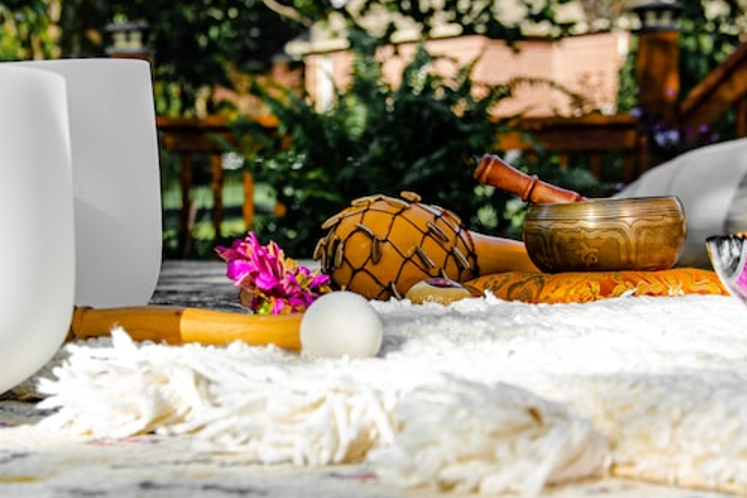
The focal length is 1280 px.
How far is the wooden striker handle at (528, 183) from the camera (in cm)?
211.7
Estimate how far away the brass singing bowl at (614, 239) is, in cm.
198.1
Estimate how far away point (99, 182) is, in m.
1.670
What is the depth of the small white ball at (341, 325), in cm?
142.3
